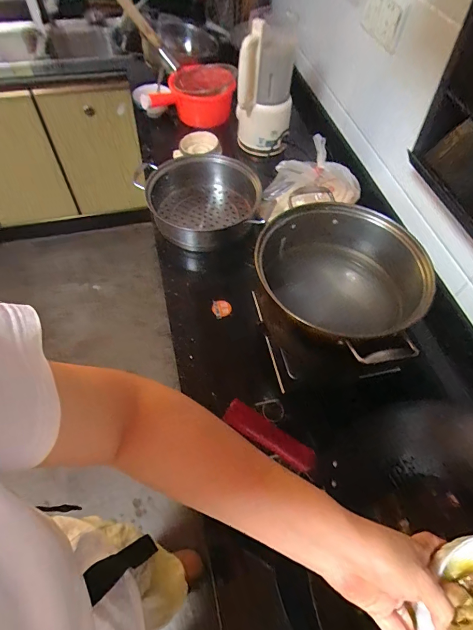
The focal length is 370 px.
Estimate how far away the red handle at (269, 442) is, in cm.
47.5
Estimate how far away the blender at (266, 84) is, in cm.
97.6
